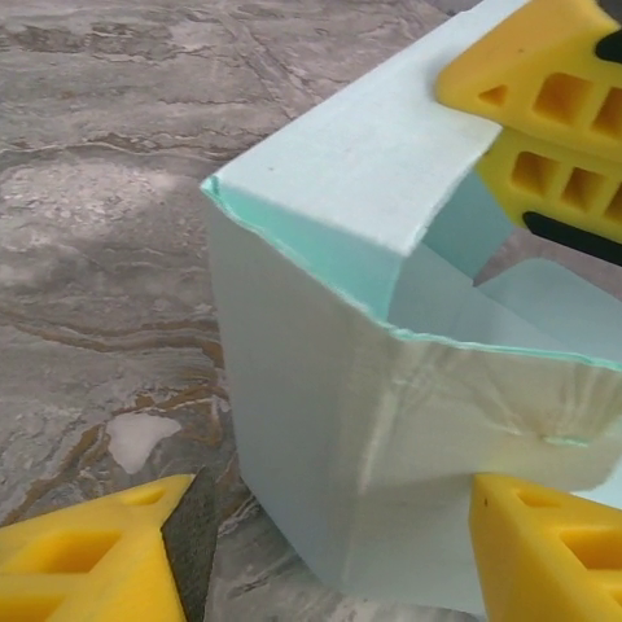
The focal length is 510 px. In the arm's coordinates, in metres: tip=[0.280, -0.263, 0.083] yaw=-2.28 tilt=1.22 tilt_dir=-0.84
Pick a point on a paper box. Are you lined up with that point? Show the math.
Paper box: pixel (388, 379)
Spot straight below the gripper: (262, 598)
Gap right in the image ≈ -0.002 m
Gap up in the image ≈ 0.007 m
Image right, in the arm's axes = (cos(yaw), sin(yaw)) = (cos(-2.28), sin(-2.28)) = (-0.651, -0.759)
Image up, in the arm's axes = (-sin(yaw), cos(yaw)) = (0.759, -0.651)
Move = gap right * image right + gap up * image up = -0.002 * (-0.651, -0.759) + 0.007 * (0.759, -0.651) = (0.007, -0.003) m
Target = tip + move = (0.280, -0.263) + (0.007, -0.003) = (0.287, -0.266) m
Length of the move = sqrt(0.007^2 + (-0.003)^2) = 0.008 m
Lined up (within 0.02 m)? 0.008 < 0.02, so yes
